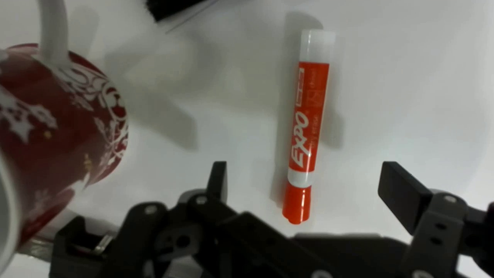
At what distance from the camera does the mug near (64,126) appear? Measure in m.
Around 0.119 m
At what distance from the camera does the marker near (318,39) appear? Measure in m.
Around 0.149 m
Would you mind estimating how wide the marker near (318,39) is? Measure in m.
Around 0.016 m
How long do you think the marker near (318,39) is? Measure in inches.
Around 4.7 in
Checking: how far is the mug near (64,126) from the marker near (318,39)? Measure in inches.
Around 5.0 in
